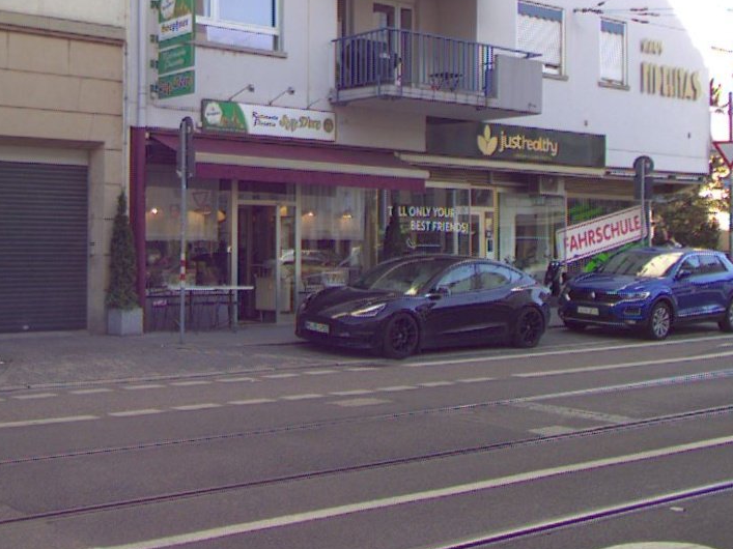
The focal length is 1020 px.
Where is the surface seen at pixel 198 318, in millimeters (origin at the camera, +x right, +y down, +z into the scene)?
(-2944, 742, 17672)

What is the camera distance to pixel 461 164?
2378 cm

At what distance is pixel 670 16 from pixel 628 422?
67.1ft

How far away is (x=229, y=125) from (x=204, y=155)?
1.50 metres

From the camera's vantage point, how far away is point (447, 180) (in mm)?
23297

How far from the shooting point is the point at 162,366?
41.2 feet

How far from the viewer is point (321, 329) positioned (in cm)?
1508

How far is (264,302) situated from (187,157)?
468 cm

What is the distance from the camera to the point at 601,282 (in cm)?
1910

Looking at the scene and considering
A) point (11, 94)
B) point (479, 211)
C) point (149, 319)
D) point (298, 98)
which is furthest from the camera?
point (479, 211)

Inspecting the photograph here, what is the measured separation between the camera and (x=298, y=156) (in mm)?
17712

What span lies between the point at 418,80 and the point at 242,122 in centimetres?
580

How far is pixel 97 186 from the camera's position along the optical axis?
15.9 meters

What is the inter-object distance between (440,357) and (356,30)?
9.39 m

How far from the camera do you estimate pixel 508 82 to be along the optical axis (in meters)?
20.6

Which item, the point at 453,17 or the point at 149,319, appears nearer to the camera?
the point at 149,319

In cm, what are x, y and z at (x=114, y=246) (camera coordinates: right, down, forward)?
(-398, -43, 1578)

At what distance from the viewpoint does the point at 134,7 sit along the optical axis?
52.7 feet

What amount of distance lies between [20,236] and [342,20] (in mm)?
8856

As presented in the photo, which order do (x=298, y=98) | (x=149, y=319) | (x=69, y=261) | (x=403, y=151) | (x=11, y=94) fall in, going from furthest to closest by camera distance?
(x=403, y=151) > (x=298, y=98) > (x=149, y=319) > (x=69, y=261) > (x=11, y=94)

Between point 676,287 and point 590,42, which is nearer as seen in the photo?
point 676,287

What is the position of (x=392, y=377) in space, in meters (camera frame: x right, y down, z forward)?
(0.23, 1.09, 11.64)
